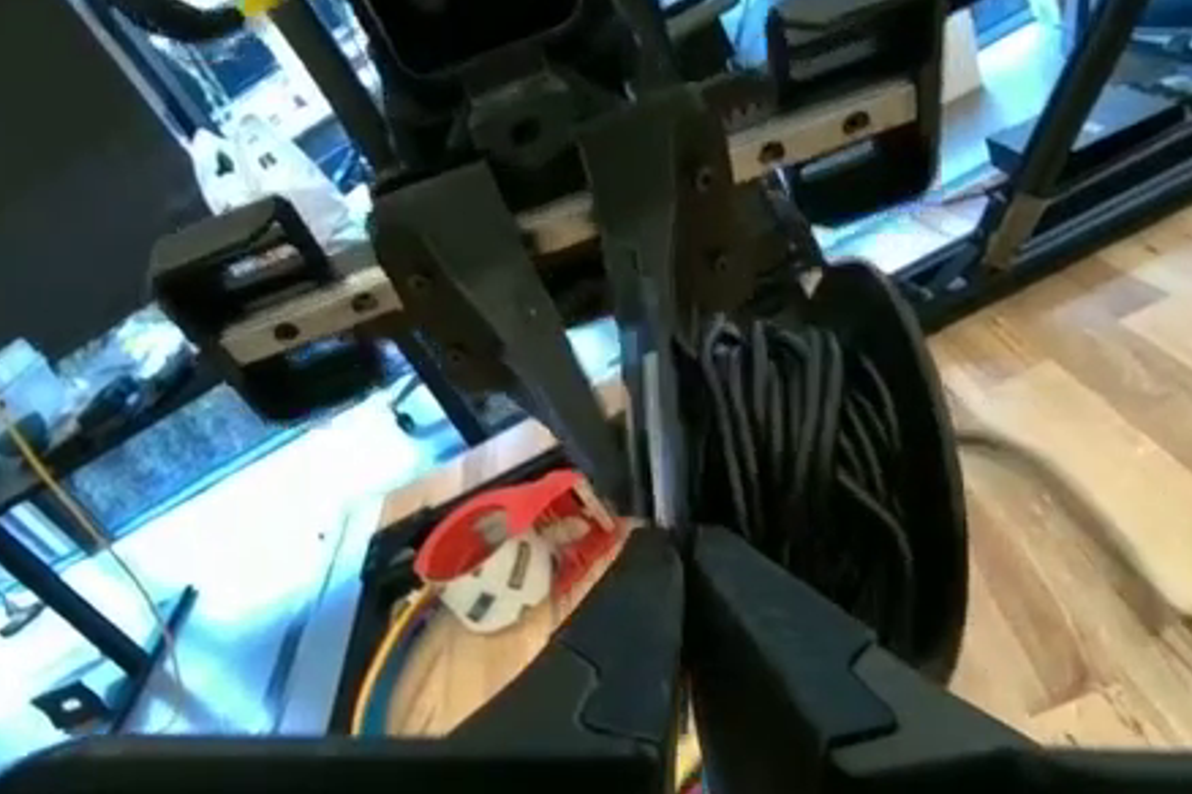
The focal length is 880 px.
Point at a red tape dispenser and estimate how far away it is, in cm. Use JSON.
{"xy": [512, 550], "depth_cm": 58.3}
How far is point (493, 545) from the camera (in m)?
0.618
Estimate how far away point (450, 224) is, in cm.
18.6
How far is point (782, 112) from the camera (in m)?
0.207
